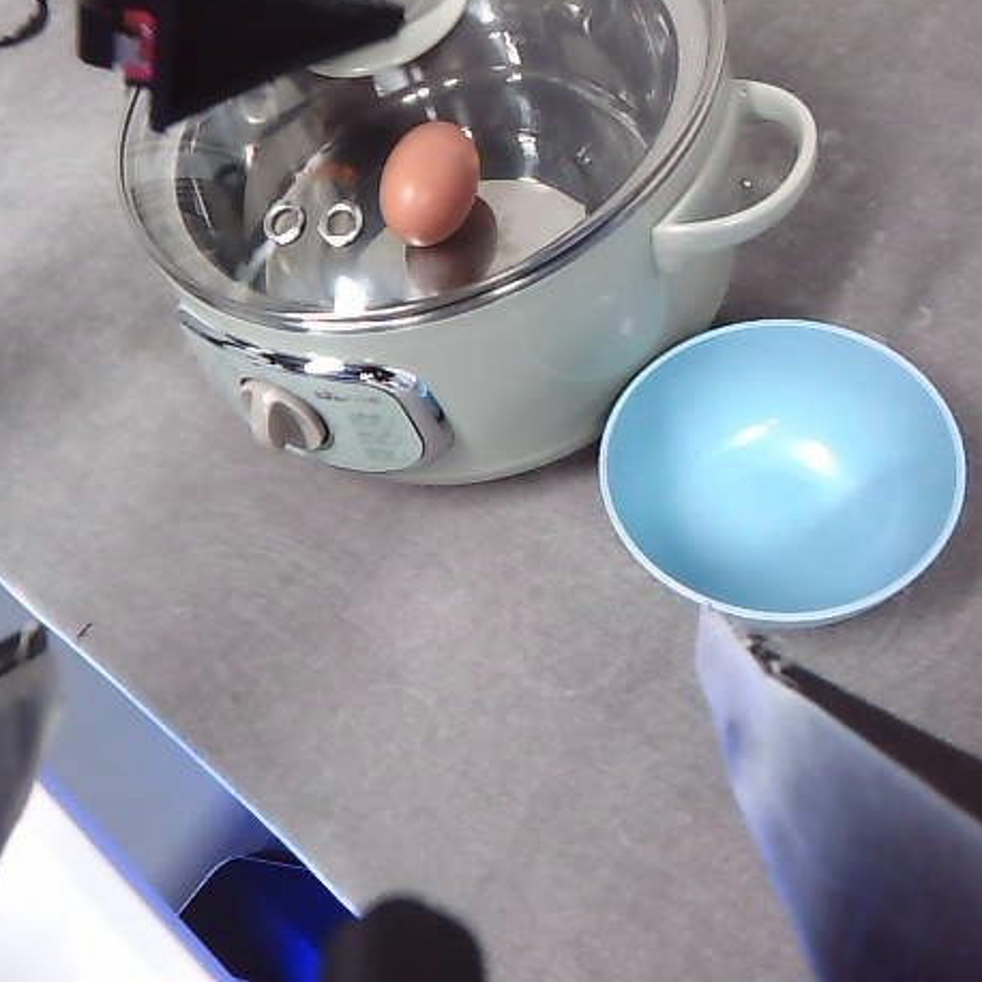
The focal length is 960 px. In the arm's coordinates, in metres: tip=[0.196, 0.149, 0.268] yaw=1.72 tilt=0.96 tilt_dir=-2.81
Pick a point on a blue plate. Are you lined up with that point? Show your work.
Blue plate: pixel (781, 470)
Where the gripper would land if it went straight down: (556, 915)
Offset right in the image: about 0.105 m
Offset up in the image: about 0.155 m
Image right, in the arm's axes = (cos(yaw), sin(yaw)) = (cos(1.72), sin(1.72)) = (-0.149, 0.989)
Image up, in the arm's axes = (-sin(yaw), cos(yaw)) = (-0.989, -0.149)
Move = offset right * image right + offset up * image up = 0.105 * (-0.149, 0.989) + 0.155 * (-0.989, -0.149) = (-0.169, 0.081) m
Goal = tip + move = (0.196, 0.149) + (-0.169, 0.081) = (0.027, 0.230) m
Length of the move = sqrt((-0.169)^2 + 0.081^2) = 0.187 m
Lined up (within 0.02 m)? 0.187 >= 0.02, so no
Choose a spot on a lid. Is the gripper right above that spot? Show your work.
Lid: pixel (584, 82)
Where the gripper would land if it went straight down: (556, 915)
Offset right in the image: about 0.050 m
Offset up in the image: about 0.327 m
Image right, in the arm's axes = (cos(yaw), sin(yaw)) = (cos(1.72), sin(1.72)) = (-0.149, 0.989)
Image up, in the arm's axes = (-sin(yaw), cos(yaw)) = (-0.989, -0.149)
Move = offset right * image right + offset up * image up = 0.050 * (-0.149, 0.989) + 0.327 * (-0.989, -0.149) = (-0.331, 0.001) m
Goal = tip + move = (0.196, 0.149) + (-0.331, 0.001) = (-0.135, 0.150) m
Length of the move = sqrt((-0.331)^2 + 0.001^2) = 0.331 m
Lined up (within 0.02 m)? 0.331 >= 0.02, so no
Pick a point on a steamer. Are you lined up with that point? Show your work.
Steamer: pixel (541, 363)
Where the gripper would land if it went straight down: (556, 915)
Offset right in the image: about 0.019 m
Offset up in the image: about 0.166 m
Image right, in the arm's axes = (cos(yaw), sin(yaw)) = (cos(1.72), sin(1.72)) = (-0.149, 0.989)
Image up, in the arm's axes = (-sin(yaw), cos(yaw)) = (-0.989, -0.149)
Move = offset right * image right + offset up * image up = 0.019 * (-0.149, 0.989) + 0.166 * (-0.989, -0.149) = (-0.167, -0.006) m
Goal = tip + move = (0.196, 0.149) + (-0.167, -0.006) = (0.029, 0.143) m
Length of the move = sqrt((-0.167)^2 + (-0.006)^2) = 0.167 m
Lined up (within 0.02 m)? 0.167 >= 0.02, so no
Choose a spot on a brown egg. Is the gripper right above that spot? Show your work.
Brown egg: pixel (432, 181)
Where the gripper would land if it went straight down: (556, 915)
Offset right in the image: about -0.018 m
Offset up in the image: about 0.275 m
Image right, in the arm's axes = (cos(yaw), sin(yaw)) = (cos(1.72), sin(1.72)) = (-0.149, 0.989)
Image up, in the arm's axes = (-sin(yaw), cos(yaw)) = (-0.989, -0.149)
Move = offset right * image right + offset up * image up = -0.018 * (-0.149, 0.989) + 0.275 * (-0.989, -0.149) = (-0.269, -0.059) m
Goal = tip + move = (0.196, 0.149) + (-0.269, -0.059) = (-0.073, 0.090) m
Length of the move = sqrt((-0.269)^2 + (-0.059)^2) = 0.275 m
Lined up (within 0.02 m)? 0.275 >= 0.02, so no
